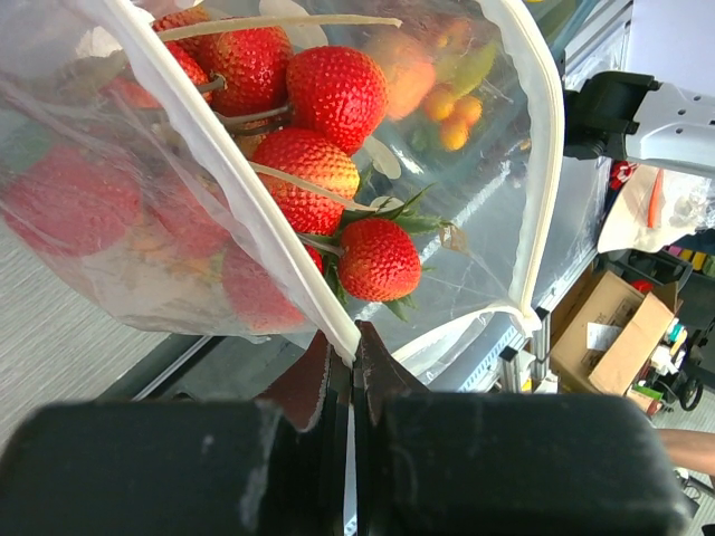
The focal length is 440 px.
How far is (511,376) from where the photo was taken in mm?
880

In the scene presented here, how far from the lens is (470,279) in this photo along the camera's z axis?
0.672ft

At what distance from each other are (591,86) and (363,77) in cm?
41.3

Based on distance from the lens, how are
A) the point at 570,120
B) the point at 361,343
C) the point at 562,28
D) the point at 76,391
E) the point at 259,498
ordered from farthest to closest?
the point at 570,120, the point at 562,28, the point at 76,391, the point at 361,343, the point at 259,498

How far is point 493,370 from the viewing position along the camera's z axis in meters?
0.872

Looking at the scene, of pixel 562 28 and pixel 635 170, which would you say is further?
pixel 635 170

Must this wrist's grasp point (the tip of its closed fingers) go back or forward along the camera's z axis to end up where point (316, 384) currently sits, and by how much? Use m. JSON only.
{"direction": "back", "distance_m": 0.061}

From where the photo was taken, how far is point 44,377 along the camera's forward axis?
297mm

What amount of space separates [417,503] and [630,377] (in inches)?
57.44

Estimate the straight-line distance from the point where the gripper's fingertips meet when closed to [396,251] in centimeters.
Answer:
5.2

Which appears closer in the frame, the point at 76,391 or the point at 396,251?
the point at 396,251

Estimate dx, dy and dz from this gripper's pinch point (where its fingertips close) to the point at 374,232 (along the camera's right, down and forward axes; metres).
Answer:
(0.010, -0.035, 0.041)

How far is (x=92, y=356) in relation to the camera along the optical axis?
1.032 ft

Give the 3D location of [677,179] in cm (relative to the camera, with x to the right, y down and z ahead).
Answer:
(60.7, -17.4, 82.5)

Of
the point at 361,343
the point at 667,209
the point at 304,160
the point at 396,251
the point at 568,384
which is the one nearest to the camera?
the point at 361,343

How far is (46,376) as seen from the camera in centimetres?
29.7

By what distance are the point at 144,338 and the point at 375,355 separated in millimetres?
288

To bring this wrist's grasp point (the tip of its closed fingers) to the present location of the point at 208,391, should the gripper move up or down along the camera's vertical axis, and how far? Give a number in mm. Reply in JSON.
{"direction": "down", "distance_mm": 92}

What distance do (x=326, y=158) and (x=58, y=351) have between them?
0.820ft

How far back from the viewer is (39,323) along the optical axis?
0.282 meters

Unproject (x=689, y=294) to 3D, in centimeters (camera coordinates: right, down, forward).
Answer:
(197.5, 14.1, 258.6)

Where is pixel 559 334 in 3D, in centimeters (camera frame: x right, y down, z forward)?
(60.4, 19.3, 131.6)

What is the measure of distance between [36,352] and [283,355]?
0.210m

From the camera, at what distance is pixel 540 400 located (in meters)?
0.034

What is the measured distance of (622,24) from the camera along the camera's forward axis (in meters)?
0.676

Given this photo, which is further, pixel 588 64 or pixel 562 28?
pixel 588 64

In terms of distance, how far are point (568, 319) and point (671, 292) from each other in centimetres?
40.5
